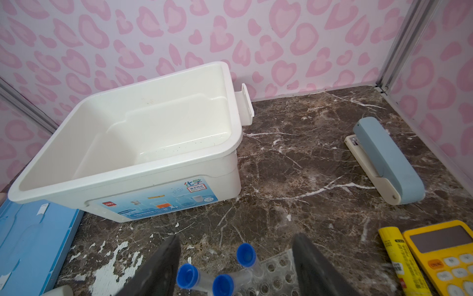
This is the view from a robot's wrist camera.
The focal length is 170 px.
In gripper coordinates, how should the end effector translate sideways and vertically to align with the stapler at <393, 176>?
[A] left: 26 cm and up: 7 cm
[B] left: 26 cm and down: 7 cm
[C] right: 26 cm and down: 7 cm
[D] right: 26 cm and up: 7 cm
C
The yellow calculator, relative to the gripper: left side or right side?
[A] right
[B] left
A
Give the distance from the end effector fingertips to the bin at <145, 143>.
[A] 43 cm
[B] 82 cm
A
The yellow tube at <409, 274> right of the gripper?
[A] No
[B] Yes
B
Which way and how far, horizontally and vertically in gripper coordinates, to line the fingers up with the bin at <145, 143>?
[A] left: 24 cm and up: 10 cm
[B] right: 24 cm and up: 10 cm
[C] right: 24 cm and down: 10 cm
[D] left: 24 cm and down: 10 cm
D
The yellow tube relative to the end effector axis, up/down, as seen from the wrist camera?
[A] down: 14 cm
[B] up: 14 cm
A
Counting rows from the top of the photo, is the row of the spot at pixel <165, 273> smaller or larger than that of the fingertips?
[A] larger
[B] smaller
A
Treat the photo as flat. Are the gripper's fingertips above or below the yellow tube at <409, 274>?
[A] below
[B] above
B
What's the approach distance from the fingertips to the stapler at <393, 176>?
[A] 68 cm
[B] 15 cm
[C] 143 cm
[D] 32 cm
B
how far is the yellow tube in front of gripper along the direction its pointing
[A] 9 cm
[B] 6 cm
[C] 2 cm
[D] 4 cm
B
